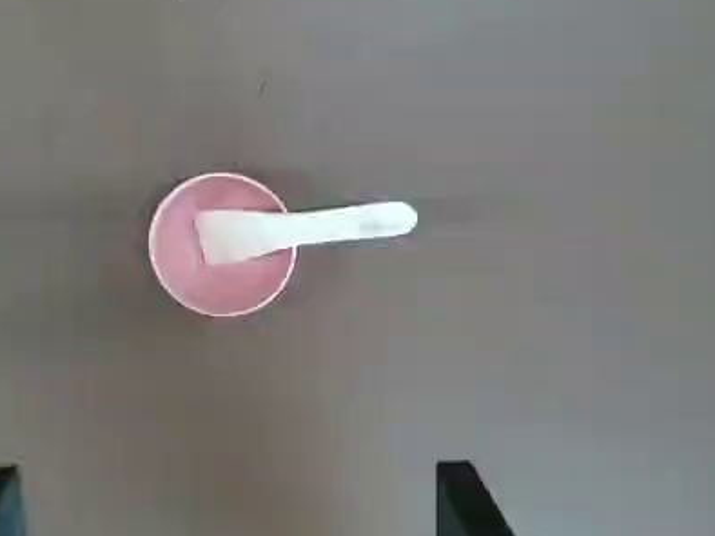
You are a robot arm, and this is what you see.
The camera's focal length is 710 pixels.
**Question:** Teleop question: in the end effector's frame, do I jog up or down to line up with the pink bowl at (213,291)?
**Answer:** Down

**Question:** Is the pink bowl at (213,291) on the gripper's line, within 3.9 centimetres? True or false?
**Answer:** False

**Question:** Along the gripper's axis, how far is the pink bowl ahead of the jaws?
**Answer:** 43.7 centimetres

